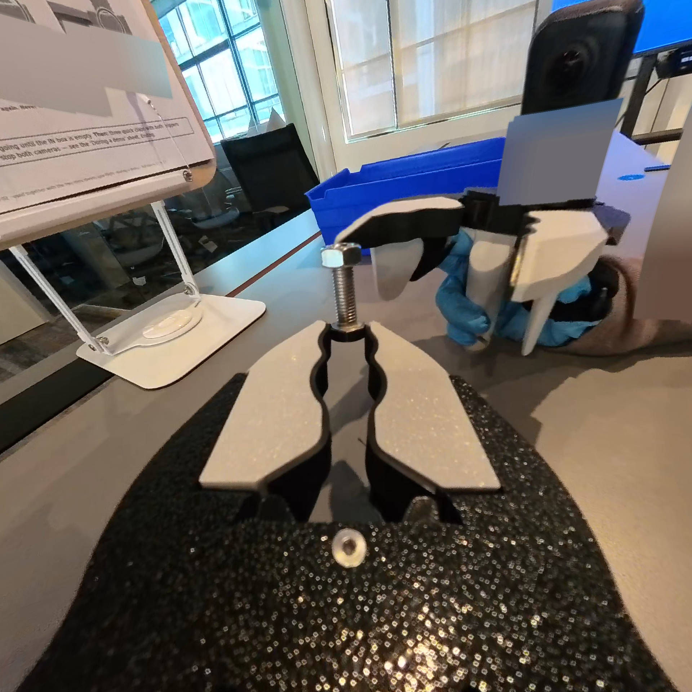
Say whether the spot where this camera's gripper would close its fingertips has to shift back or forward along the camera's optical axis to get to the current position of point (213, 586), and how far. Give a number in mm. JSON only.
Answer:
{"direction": "back", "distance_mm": 99}

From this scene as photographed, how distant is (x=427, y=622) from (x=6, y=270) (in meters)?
3.93

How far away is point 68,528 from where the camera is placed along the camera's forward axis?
184 millimetres

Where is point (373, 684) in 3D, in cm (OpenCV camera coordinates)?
(0.3, 4.3, 3.7)

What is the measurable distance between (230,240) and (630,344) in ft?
12.10

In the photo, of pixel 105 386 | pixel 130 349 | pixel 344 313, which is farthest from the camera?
pixel 130 349

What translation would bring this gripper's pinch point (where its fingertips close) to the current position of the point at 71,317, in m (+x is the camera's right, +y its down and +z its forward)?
(-0.287, -0.021, 0.159)

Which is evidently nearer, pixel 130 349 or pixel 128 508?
pixel 128 508

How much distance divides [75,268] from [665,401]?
4211 millimetres

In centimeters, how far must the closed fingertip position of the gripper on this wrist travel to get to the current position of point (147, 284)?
338.8

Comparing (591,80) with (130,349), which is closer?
(591,80)

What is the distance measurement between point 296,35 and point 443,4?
1.56 m

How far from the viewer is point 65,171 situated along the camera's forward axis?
262mm

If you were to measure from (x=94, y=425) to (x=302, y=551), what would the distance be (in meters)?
0.30

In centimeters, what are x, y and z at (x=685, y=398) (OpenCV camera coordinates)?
(20.3, 3.1, 17.3)

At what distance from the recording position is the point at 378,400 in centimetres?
8.9

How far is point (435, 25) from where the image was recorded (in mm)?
2960

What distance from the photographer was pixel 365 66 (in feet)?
11.18

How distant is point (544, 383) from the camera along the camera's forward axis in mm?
202

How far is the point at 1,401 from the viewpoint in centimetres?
32.2

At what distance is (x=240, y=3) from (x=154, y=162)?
5.18 metres

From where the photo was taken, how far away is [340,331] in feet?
0.43

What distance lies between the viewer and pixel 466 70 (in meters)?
3.05

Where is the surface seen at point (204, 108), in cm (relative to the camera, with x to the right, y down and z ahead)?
(-221.8, -372.1, 455.2)

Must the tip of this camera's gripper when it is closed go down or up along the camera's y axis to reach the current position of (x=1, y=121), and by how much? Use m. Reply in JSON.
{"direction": "up", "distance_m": 0.169}

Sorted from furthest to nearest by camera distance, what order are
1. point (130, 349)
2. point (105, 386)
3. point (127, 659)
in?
point (130, 349) → point (105, 386) → point (127, 659)

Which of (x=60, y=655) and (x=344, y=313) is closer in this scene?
(x=60, y=655)
